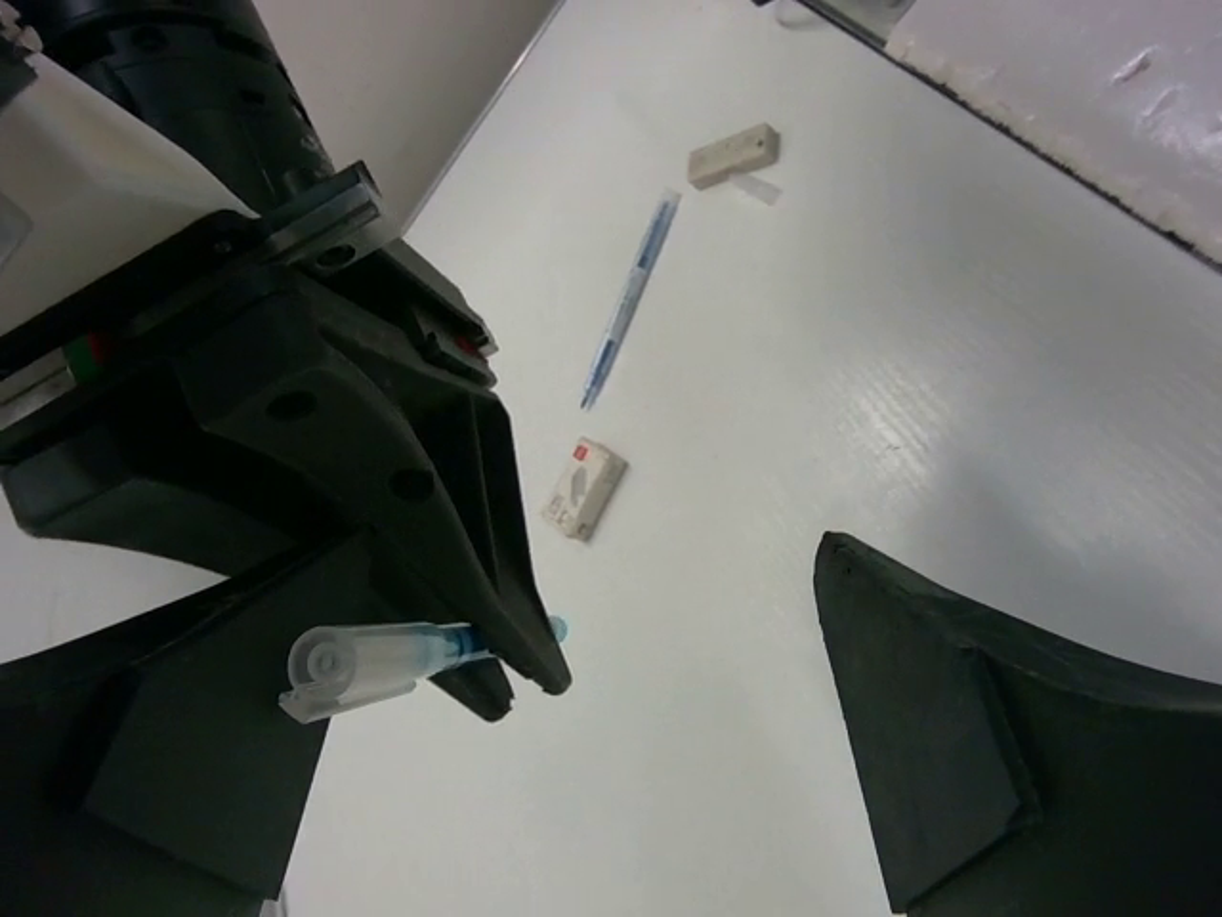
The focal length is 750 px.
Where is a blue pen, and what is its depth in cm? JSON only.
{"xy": [642, 266], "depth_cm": 46.6}
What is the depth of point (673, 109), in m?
0.484
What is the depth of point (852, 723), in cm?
12.8
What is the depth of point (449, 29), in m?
0.690
